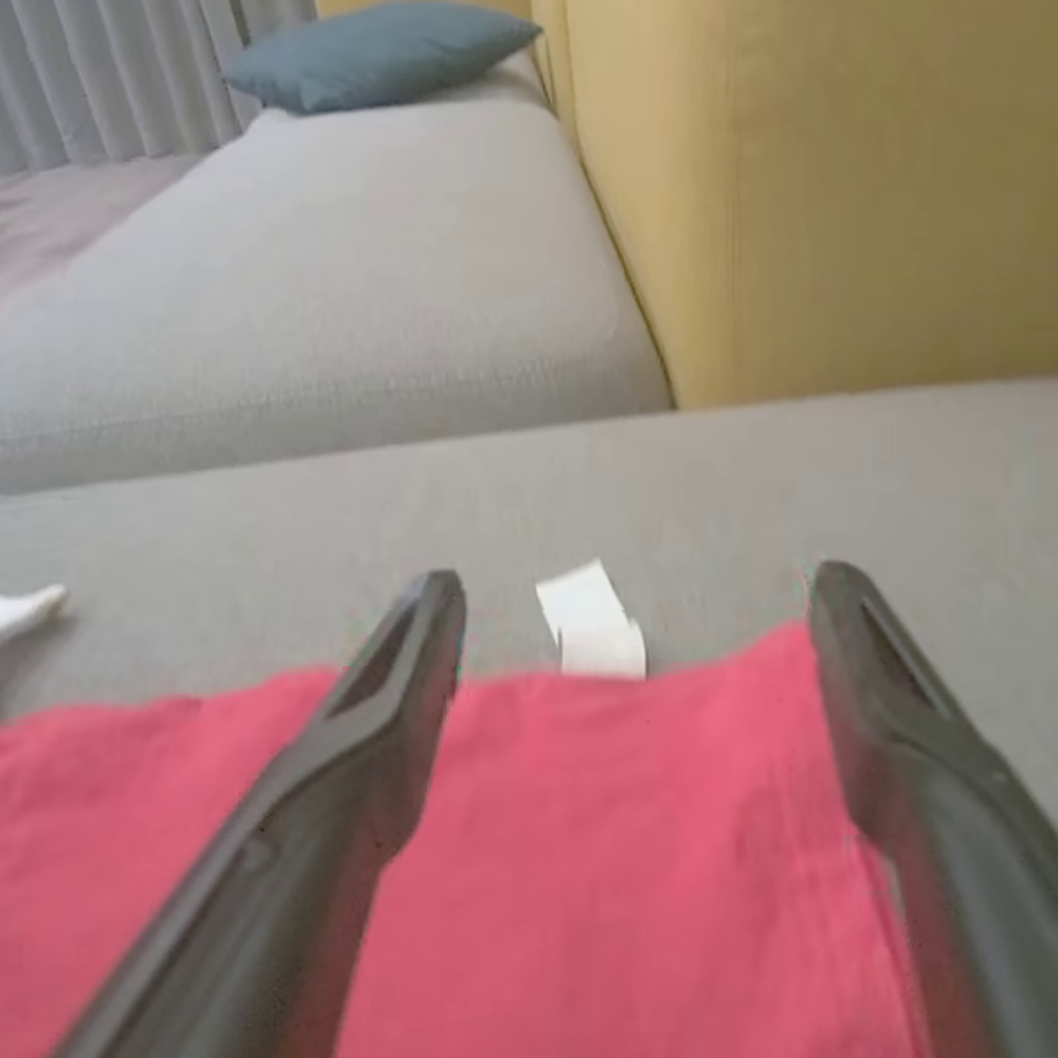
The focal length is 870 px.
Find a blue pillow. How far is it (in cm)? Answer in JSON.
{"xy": [378, 57], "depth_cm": 149.0}
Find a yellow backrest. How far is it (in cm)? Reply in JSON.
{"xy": [884, 18], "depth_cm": 43.6}
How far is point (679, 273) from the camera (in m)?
0.587
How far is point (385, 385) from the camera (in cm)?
58.0
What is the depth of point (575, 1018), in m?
0.184
